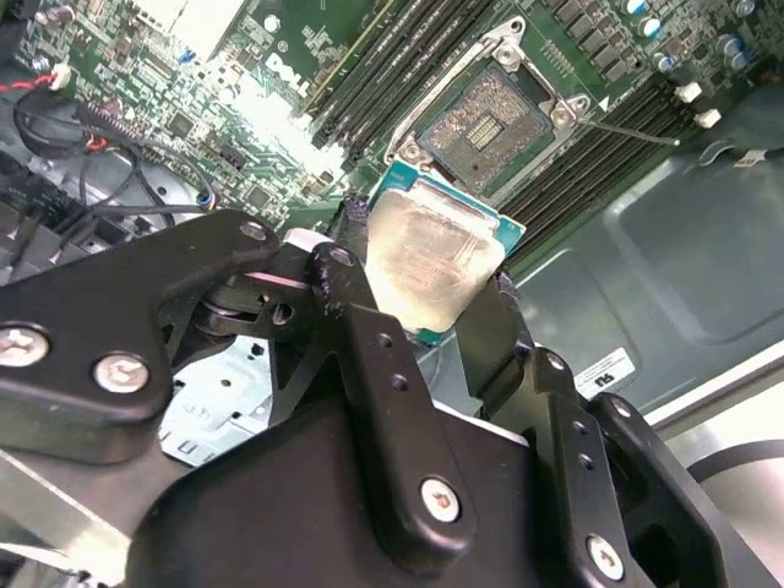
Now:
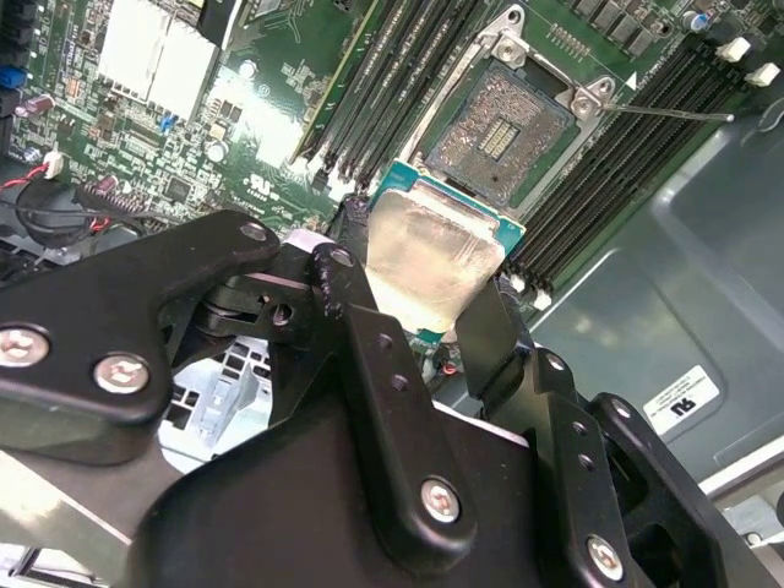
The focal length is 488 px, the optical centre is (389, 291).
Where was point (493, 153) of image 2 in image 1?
[477, 144]
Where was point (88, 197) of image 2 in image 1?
[90, 116]
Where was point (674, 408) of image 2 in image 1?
[597, 381]
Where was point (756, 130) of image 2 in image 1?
[696, 164]
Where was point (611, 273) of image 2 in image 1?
[561, 269]
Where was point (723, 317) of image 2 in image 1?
[647, 311]
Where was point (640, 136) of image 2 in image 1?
[603, 152]
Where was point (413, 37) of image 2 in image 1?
[426, 26]
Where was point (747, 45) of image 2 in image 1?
[699, 91]
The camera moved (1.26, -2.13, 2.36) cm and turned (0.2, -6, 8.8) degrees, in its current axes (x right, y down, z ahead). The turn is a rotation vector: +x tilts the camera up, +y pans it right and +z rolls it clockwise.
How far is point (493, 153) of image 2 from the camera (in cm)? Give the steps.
Same point in image 1: (477, 144)
Lens distortion: small
Corrected for the turn = (477, 144) rotated by (-0.2, 6, -8.8) degrees = (506, 127)
Disparity in y = 127 - 153 = -26 px
Pixels from centre = 127 - 291 = -164 px
Depth = (focal length * move down - pixels from centre * move ahead) / disparity = (488 * (-2.13) - (-164) * 2.36) / (-26) = (-1039.44 - (-387.04)) / (-26) = -652.4 / (-26) = 25.1 cm
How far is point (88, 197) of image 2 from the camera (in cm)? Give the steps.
Same point in image 1: (90, 116)
Lens distortion: small
Corrected for the turn = (90, 116) rotated by (-0.2, 6, -8.8) degrees = (135, 169)
Disparity in x = 135 - 88 = 47 px
Pixels from centre = 135 - 389 = -254 px
Depth = (focal length * move right - pixels from centre * move ahead) / disparity = (488 * 1.26 - (-254) * 2.36) / 47 = (614.88 - (-599.44)) / 47 = 1214.32 / 47 = 25.8 cm
